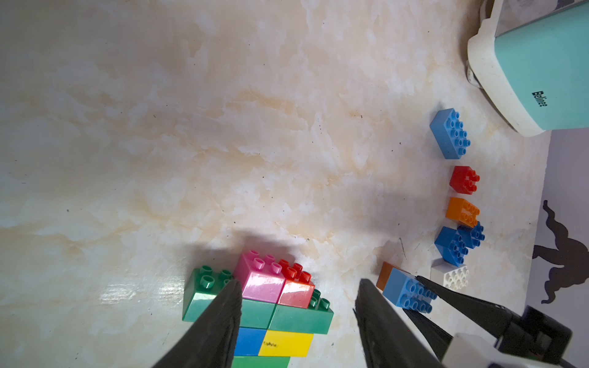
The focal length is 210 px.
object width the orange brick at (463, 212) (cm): 4.7
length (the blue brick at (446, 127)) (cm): 7.0
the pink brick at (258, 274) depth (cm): 15.3
